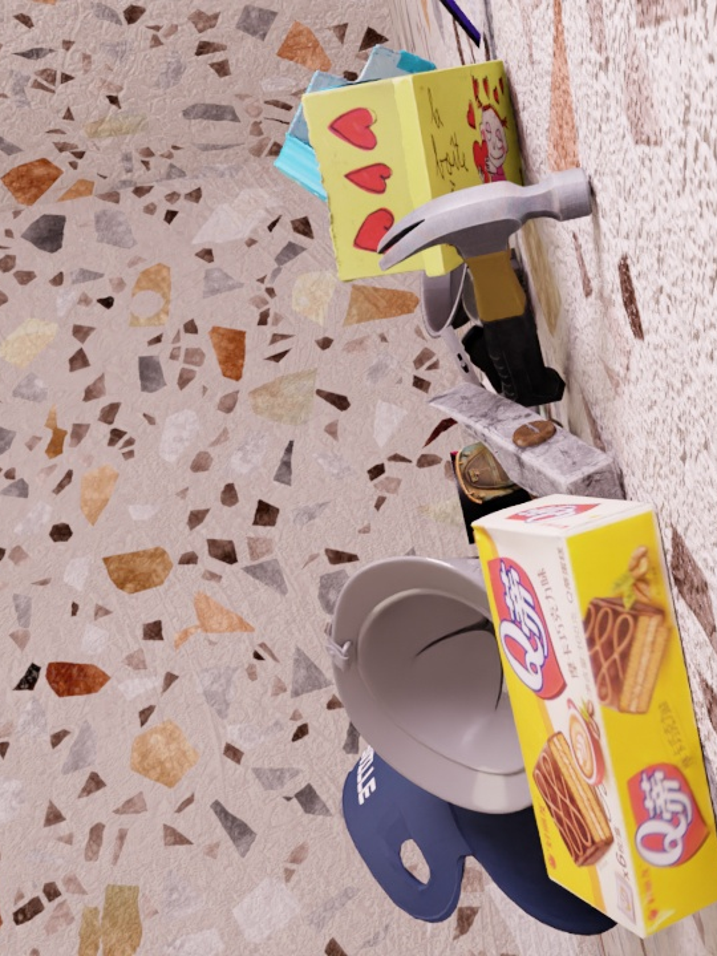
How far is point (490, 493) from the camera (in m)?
0.996
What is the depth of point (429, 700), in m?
0.804
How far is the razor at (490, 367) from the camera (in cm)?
120.1
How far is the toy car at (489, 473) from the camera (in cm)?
94.8
